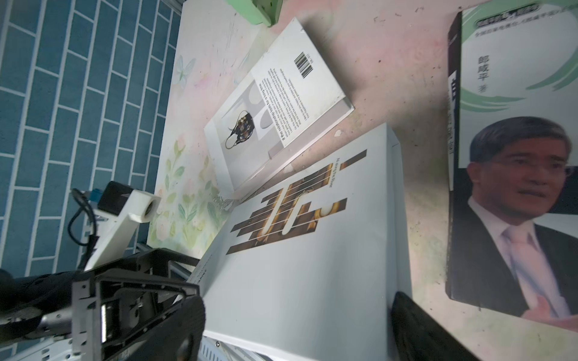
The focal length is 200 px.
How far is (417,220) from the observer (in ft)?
0.806

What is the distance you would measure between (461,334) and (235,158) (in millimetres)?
376

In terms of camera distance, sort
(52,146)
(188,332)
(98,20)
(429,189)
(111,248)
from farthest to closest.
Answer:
(98,20) → (52,146) → (429,189) → (111,248) → (188,332)

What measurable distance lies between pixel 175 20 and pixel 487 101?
0.873 m

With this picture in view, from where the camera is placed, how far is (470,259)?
0.187 metres

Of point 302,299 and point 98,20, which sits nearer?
point 302,299

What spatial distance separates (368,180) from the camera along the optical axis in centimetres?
15.6

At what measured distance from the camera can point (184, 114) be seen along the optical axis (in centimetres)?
56.5

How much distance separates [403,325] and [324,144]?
268 millimetres

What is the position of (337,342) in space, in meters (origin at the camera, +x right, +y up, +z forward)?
(0.020, -0.065, 0.093)

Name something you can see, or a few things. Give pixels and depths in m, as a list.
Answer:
- portrait book [507, 203]: 0.178 m
- tilted barred book [296, 296]: 0.126 m

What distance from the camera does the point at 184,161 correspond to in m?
0.543

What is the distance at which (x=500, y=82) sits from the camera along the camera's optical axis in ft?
0.622

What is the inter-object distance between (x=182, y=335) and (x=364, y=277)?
83 millimetres

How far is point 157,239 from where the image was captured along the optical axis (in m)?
0.584

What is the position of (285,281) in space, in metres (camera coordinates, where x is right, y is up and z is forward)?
(-0.006, -0.060, 0.142)

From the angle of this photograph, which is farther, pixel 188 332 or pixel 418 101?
pixel 418 101

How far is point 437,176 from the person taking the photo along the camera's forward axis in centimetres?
23.9
